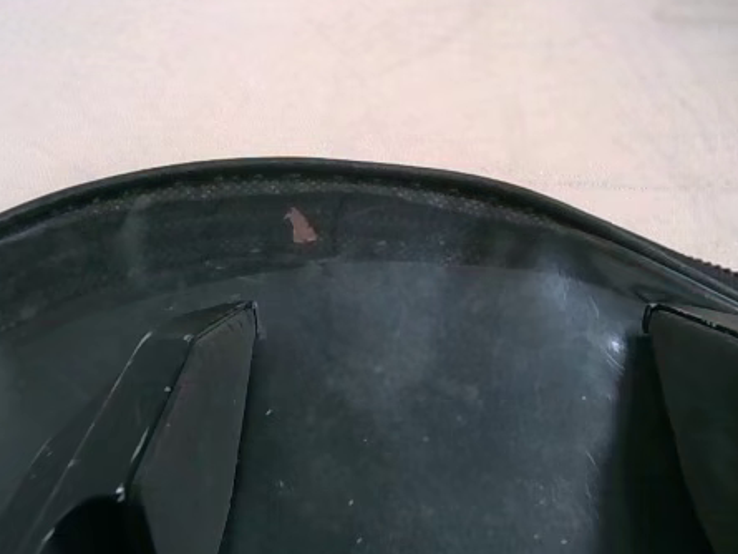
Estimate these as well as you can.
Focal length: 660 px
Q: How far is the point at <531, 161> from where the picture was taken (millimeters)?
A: about 156 millimetres
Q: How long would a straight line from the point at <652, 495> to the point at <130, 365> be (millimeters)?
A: about 71 millimetres
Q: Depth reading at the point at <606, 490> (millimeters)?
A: about 91 millimetres
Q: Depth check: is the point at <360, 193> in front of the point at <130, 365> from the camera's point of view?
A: no
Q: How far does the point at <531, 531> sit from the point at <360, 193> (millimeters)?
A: about 65 millimetres
